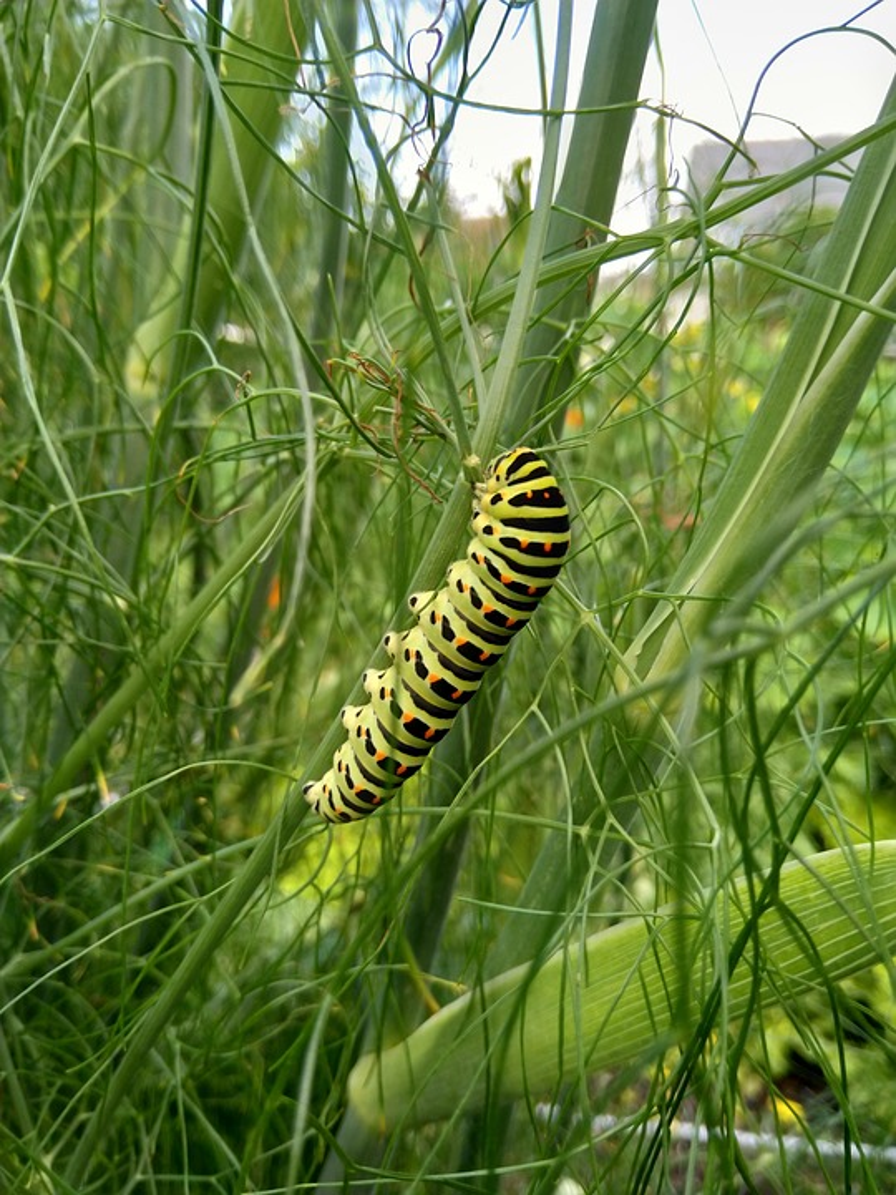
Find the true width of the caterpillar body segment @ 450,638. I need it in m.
The caterpillar body segment @ 450,638: about 0.010 metres.
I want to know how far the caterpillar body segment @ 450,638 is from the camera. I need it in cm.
The camera is 15.5 centimetres from the caterpillar body segment @ 450,638.
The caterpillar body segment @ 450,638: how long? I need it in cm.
It measures roughly 3.9 centimetres.
